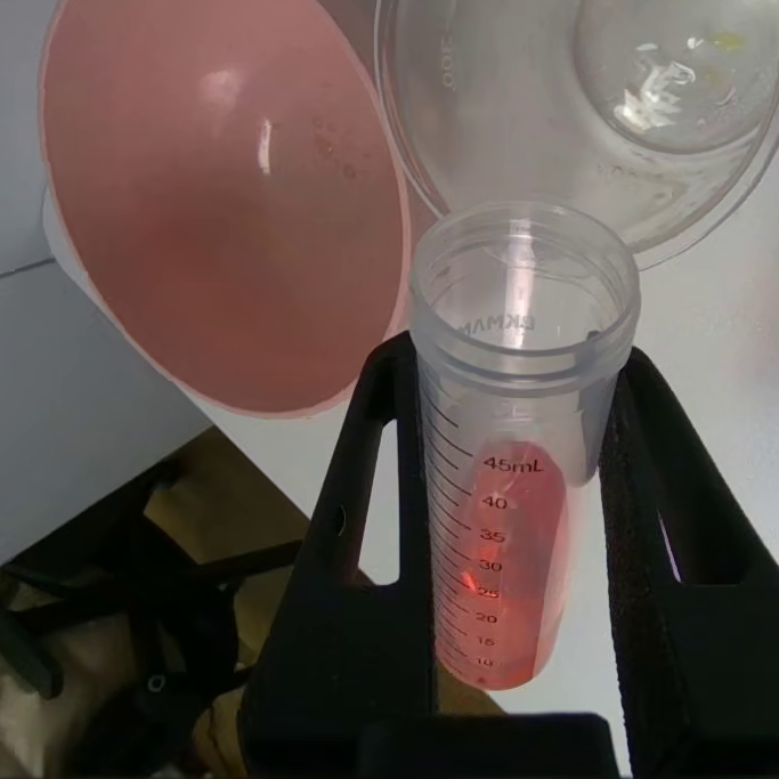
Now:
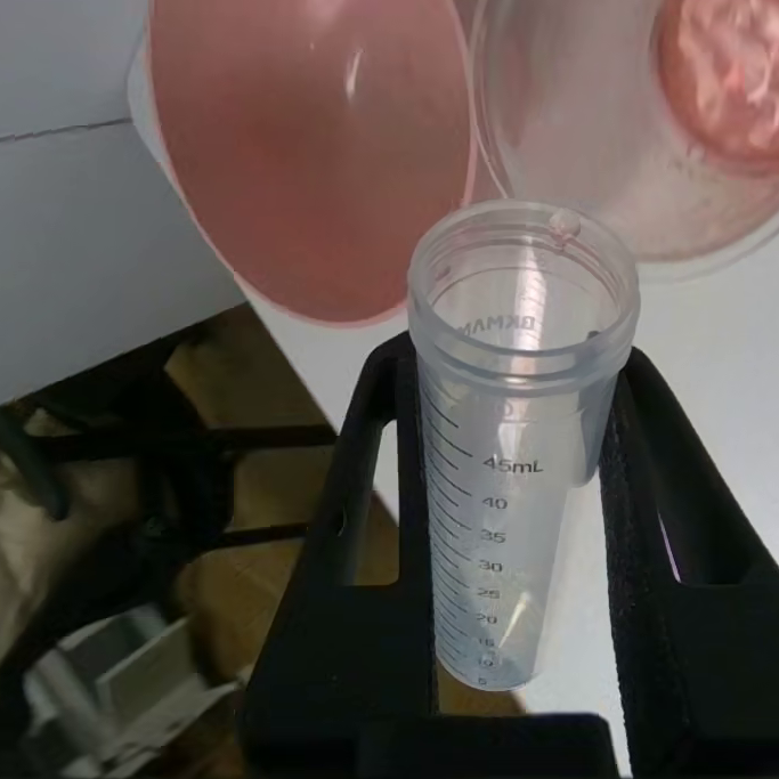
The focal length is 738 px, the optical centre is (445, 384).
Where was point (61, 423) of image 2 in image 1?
[45, 594]
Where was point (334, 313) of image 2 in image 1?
[295, 402]
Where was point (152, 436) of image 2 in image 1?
[140, 584]
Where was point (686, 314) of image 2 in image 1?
[667, 323]
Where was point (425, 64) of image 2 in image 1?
[340, 129]
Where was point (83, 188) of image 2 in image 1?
[15, 339]
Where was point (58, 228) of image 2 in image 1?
out of view
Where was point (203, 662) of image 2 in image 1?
out of view
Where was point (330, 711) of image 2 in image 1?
on the gripper
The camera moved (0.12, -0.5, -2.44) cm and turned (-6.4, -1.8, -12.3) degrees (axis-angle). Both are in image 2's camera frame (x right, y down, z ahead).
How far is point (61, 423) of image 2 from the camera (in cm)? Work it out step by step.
In image 1: (45, 594)
Lens distortion: small
With the camera's turn undone = (45, 594) rotated by (6.4, 1.8, 12.3) degrees = (56, 422)
Disparity in x = 56 - 61 = -5 px, too small to triangulate
Estimated depth ≈ 98.5 cm
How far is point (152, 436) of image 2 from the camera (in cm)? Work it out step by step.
In image 1: (140, 584)
Lens distortion: small
With the camera's turn undone = (140, 584) rotated by (6.4, 1.8, 12.3) degrees = (146, 432)
Disparity in x = 146 - 152 = -6 px, too small to triangulate
Estimated depth ≈ 105.6 cm
